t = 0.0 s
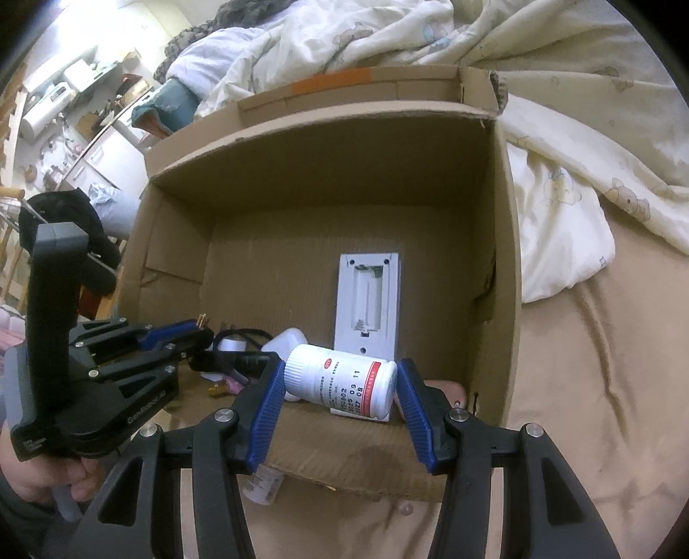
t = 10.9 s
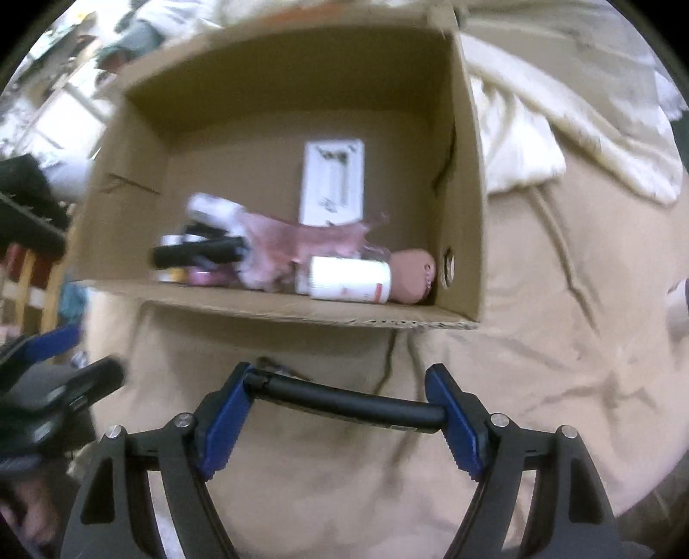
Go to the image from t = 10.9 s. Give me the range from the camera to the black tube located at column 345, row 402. 96 mm
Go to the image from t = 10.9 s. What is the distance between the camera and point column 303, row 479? 163 mm
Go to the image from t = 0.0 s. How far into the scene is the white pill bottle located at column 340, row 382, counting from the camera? 105 mm
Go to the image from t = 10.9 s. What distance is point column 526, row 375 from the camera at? 159 mm
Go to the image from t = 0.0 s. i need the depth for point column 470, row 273 182 mm
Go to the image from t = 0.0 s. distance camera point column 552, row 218 163 mm
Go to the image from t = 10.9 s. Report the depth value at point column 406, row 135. 192 mm
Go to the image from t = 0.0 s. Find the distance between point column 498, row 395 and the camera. 92 mm
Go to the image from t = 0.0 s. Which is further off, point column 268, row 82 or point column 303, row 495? point column 268, row 82
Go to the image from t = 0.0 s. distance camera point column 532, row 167 181 mm
